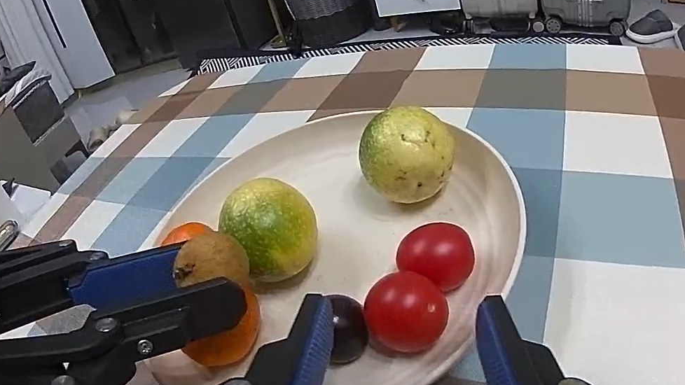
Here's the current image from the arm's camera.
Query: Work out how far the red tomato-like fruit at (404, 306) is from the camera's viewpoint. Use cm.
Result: 14.9 cm.
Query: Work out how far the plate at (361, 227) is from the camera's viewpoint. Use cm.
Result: 22.5 cm.
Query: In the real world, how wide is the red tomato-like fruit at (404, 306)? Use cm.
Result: 3.0 cm.
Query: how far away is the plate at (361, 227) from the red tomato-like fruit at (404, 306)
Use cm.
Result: 8.3 cm.
